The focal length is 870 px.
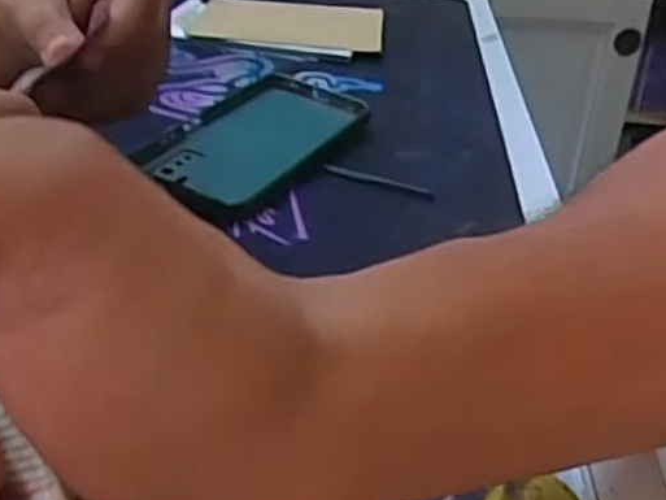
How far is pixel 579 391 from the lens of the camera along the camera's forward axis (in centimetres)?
21.4

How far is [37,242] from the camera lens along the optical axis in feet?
0.39

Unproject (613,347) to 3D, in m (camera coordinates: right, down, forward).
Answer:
(0.069, 0.024, 0.215)

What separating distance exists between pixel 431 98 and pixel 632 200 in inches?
14.97

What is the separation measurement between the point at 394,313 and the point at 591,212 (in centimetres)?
9.7

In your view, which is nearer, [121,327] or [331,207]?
[121,327]

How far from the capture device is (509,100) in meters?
0.69

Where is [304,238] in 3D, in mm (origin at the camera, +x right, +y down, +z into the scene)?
(-14, -6, 420)

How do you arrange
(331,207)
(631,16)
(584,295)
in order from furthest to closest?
(631,16) > (331,207) > (584,295)

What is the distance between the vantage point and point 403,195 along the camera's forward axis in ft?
1.54

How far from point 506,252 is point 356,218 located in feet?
0.78

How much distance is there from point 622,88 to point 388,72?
516 millimetres

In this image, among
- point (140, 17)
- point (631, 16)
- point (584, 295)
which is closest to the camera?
point (584, 295)

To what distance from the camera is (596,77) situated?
1050 mm

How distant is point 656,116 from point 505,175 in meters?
2.05

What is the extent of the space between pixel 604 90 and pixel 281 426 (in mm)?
1004

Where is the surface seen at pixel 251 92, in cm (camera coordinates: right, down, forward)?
(-5.1, -9.9, 54.6)

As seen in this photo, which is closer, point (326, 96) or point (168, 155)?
point (168, 155)

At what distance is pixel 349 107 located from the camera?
551 mm

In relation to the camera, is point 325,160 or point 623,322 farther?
point 325,160

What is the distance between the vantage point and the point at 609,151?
109.9cm

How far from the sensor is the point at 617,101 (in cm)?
106.9

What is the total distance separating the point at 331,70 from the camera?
641 millimetres
